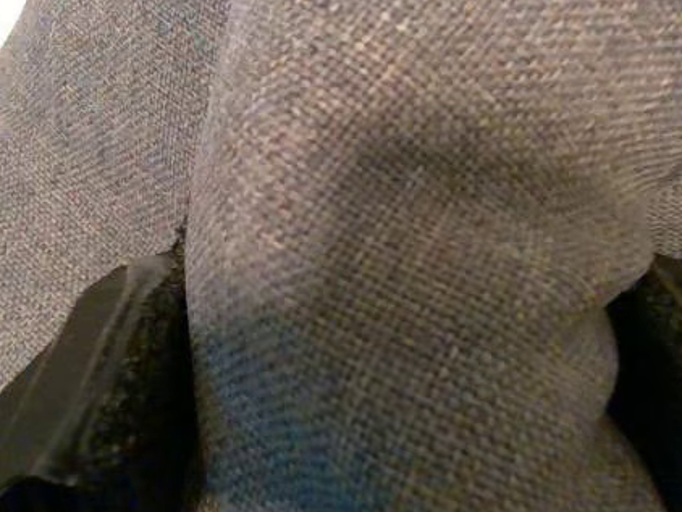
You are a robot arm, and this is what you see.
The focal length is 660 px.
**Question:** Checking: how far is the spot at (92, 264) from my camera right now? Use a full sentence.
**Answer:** The spot at (92, 264) is at a depth of 100 millimetres.

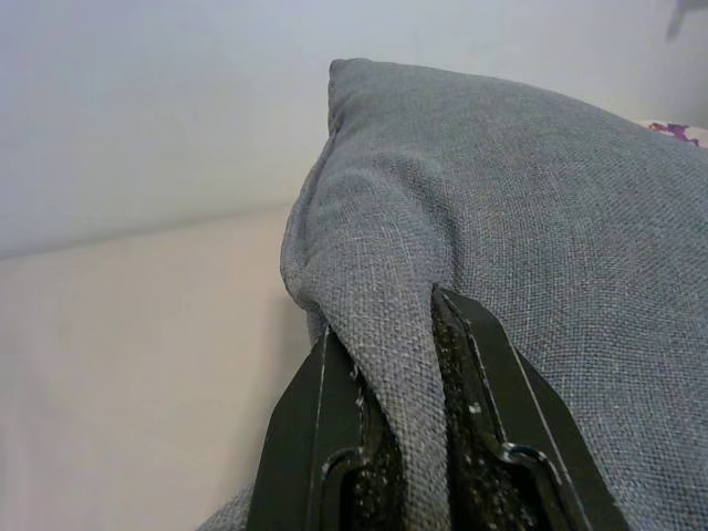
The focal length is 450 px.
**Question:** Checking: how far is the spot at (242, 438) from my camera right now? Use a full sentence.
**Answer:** The spot at (242, 438) is at a depth of 483 millimetres.

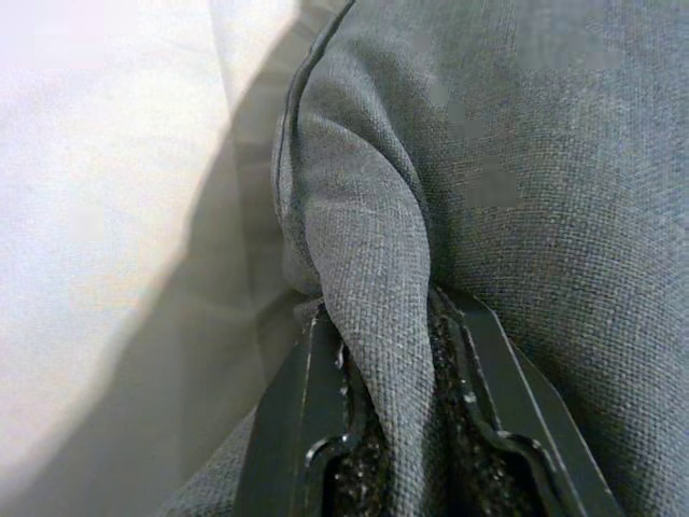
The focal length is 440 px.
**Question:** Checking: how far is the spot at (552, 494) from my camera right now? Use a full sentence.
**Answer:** The spot at (552, 494) is at a depth of 54 millimetres.

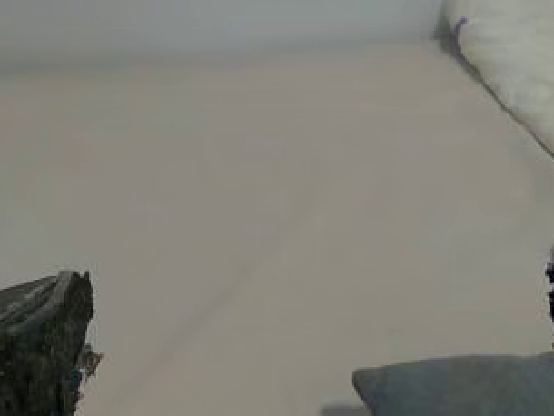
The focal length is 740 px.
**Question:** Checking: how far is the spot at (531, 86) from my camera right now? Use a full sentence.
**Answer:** The spot at (531, 86) is at a depth of 816 millimetres.

